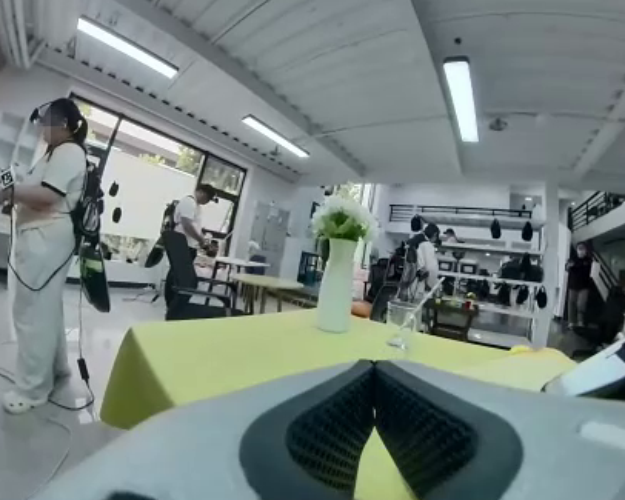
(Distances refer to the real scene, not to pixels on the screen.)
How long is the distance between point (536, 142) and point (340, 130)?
2.85m

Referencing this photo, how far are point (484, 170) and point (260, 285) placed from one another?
3885 millimetres

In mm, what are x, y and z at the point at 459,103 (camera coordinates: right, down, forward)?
(1287, -1392, 1647)

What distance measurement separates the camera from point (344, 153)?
4034 millimetres

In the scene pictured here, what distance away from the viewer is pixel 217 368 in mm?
332

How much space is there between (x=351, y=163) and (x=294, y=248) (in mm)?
2324

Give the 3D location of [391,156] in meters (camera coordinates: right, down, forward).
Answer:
(1.347, -1.689, 3.774)

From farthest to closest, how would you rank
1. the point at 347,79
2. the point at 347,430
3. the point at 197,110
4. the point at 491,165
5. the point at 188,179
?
1. the point at 188,179
2. the point at 197,110
3. the point at 491,165
4. the point at 347,79
5. the point at 347,430

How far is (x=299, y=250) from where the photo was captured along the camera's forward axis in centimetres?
558.5

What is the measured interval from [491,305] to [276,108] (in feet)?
12.63

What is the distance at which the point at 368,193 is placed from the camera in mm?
4981

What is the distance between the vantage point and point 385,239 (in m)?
4.88

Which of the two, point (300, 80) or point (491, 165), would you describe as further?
point (491, 165)

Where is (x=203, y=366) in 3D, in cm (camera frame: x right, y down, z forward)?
(-16.8, 17.1, 32.8)

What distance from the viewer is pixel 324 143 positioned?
3.68 metres

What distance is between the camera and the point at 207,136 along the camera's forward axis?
407.7 cm

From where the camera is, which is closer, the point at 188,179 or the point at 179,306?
the point at 179,306

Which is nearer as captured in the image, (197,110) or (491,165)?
(491,165)

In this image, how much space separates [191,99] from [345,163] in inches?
110.41

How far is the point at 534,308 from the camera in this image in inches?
91.08

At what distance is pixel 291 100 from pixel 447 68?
6.964 ft

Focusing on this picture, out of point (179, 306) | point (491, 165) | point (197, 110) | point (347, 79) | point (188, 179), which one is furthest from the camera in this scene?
point (188, 179)

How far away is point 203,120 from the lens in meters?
3.90
